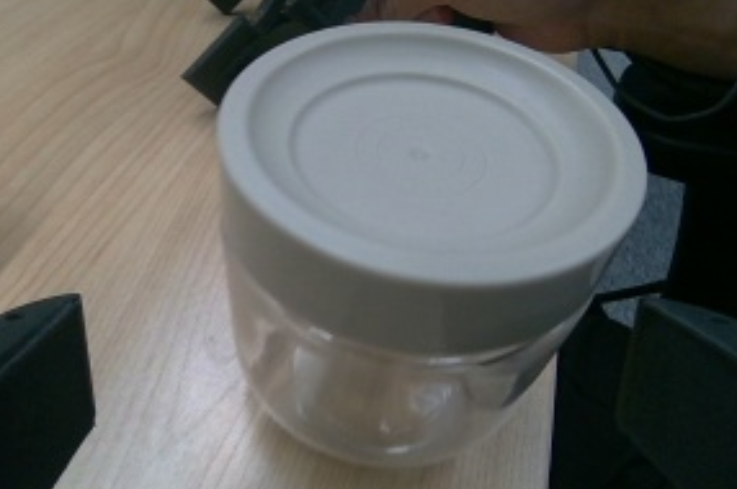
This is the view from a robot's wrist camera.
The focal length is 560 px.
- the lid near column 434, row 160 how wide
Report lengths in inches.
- About 2.8 in
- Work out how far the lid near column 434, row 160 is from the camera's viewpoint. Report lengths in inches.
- About 4.3 in
